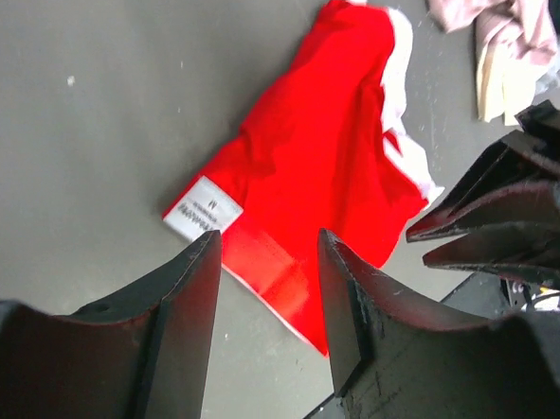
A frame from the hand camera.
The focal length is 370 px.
Q: In the left-right direction, how far is the pink cloth at (508, 2) from the fingers? (in centimetres)
A: right: 23.4
Q: Tell me the distance from the viewpoint to the pink cloth at (508, 2). (in centimetres) Number only.
A: 35.9
